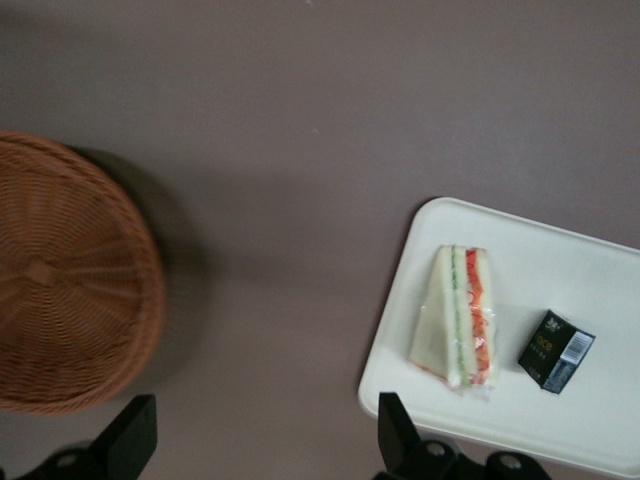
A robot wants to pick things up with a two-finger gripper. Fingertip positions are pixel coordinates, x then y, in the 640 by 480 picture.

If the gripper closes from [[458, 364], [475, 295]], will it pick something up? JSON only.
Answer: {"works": false, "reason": "finger_hits_object"}

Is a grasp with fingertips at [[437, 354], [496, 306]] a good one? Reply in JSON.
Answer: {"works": false, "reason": "slips"}

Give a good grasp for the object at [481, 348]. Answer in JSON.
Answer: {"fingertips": [[432, 322], [500, 324]]}

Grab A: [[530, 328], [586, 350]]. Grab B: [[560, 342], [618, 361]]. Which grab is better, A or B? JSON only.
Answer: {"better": "A", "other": "finger_hits_object"}

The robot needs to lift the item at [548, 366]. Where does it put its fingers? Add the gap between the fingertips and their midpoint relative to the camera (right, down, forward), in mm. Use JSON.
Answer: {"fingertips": [[524, 381], [573, 313]], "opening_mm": 90, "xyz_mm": [242, 111, 413]}

